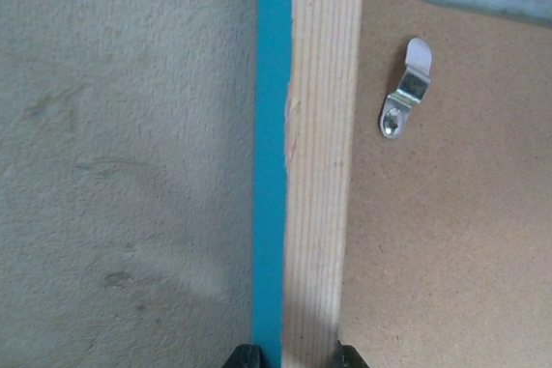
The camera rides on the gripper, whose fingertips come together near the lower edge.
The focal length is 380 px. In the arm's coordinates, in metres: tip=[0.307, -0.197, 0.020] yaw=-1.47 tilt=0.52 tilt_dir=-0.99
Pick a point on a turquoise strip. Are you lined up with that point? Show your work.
Turquoise strip: pixel (263, 321)
Spot straight below the gripper: (296, 366)
Gap right in the image ≈ -0.009 m
Gap up in the image ≈ 0.015 m
Image right, in the arm's axes = (cos(yaw), sin(yaw)) = (cos(-1.47), sin(-1.47)) = (0.101, -0.995)
Image up, in the arm's axes = (-sin(yaw), cos(yaw)) = (0.995, 0.101)
Move = gap right × image right + gap up × image up = -0.009 × (0.101, -0.995) + 0.015 × (0.995, 0.101) = (0.014, 0.010) m
New position = tip + move = (0.307, -0.197) + (0.014, 0.010) = (0.321, -0.187) m
Length of the move = √(0.014² + 0.010²) = 0.017 m
Lined up (within 0.02 m)? 0.017 < 0.02, so yes
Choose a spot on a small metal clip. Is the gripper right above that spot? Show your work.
Small metal clip: pixel (409, 94)
Spot straight below the gripper: (296, 366)
Gap right in the image ≈ 0.033 m
Gap up in the image ≈ 0.067 m
Image right, in the arm's axes = (cos(yaw), sin(yaw)) = (cos(-1.47), sin(-1.47)) = (0.101, -0.995)
Image up, in the arm's axes = (-sin(yaw), cos(yaw)) = (0.995, 0.101)
Move = gap right × image right + gap up × image up = 0.033 × (0.101, -0.995) + 0.067 × (0.995, 0.101) = (0.070, -0.026) m
New position = tip + move = (0.307, -0.197) + (0.070, -0.026) = (0.377, -0.223) m
Length of the move = √(0.070² + (-0.026)²) = 0.075 m
Lined up (within 0.02 m)? 0.075 ≥ 0.02, so no
